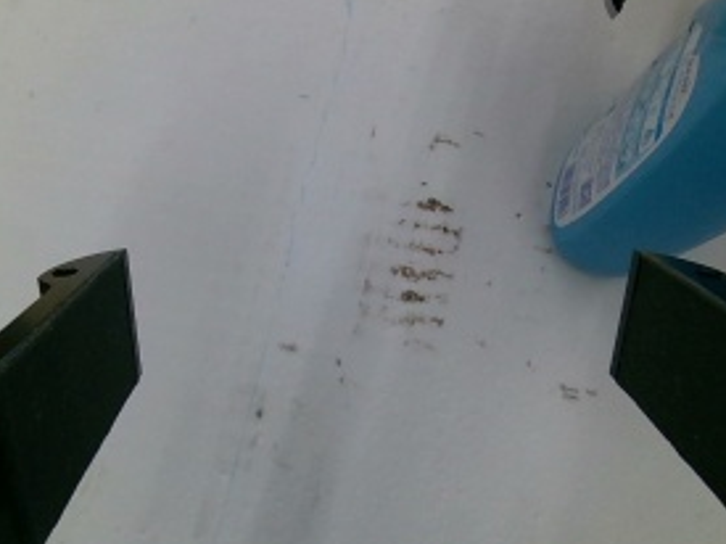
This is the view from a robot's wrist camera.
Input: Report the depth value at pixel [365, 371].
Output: Close to 25.7 cm.
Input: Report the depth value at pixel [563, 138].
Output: Close to 28.4 cm.
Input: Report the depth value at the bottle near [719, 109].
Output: Close to 15.5 cm.
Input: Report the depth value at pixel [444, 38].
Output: Close to 29.3 cm.
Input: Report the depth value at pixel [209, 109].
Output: Close to 28.0 cm.
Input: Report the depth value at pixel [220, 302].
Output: Close to 26.1 cm.
